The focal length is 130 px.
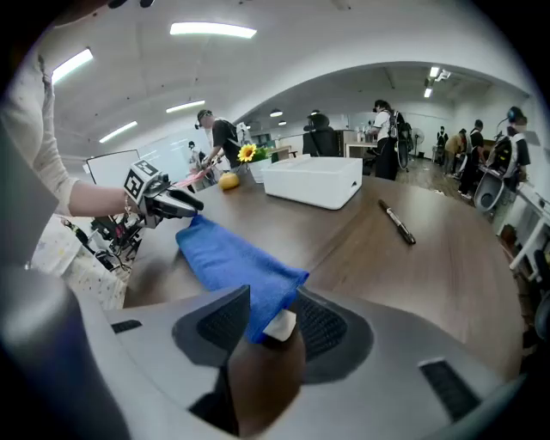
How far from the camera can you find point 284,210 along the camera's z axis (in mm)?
318

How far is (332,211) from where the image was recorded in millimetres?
275

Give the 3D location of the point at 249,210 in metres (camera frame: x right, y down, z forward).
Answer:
(-0.068, -0.036, 0.356)

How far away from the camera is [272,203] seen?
0.368 meters

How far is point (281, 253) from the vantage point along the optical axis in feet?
0.670

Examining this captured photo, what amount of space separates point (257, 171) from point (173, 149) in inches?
201.71

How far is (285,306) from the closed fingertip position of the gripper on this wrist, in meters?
0.048

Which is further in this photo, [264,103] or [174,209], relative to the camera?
[264,103]

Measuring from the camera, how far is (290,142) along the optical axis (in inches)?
114.40

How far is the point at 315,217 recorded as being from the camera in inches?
10.55

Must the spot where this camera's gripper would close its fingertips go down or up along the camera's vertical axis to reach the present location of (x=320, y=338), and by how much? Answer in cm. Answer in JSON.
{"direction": "down", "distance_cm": 2.1}

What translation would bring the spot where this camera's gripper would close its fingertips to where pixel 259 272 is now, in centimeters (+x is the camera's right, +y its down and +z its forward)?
(-1.3, 1.2, 6.1)

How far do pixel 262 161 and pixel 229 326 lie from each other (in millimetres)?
542

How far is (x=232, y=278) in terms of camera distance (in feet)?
0.534

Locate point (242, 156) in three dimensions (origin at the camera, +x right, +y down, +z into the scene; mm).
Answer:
(-135, -289, 514)

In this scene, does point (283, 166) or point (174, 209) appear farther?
point (283, 166)

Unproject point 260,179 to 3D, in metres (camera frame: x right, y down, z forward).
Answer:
(-0.060, -0.199, 0.557)

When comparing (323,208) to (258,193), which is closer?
(323,208)

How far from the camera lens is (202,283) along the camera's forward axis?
17.1 centimetres

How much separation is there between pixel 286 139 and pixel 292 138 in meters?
0.209

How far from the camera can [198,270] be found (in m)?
0.186

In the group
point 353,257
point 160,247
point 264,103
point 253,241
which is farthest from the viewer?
point 264,103

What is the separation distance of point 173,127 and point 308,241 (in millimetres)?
5771

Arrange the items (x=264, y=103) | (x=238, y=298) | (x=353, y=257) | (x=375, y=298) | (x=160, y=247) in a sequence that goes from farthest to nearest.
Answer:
1. (x=264, y=103)
2. (x=160, y=247)
3. (x=353, y=257)
4. (x=375, y=298)
5. (x=238, y=298)

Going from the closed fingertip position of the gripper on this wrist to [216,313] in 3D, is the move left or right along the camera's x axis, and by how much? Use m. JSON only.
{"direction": "left", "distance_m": 0.023}

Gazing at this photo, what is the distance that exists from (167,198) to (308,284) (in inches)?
12.88

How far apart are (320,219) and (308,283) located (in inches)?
5.77
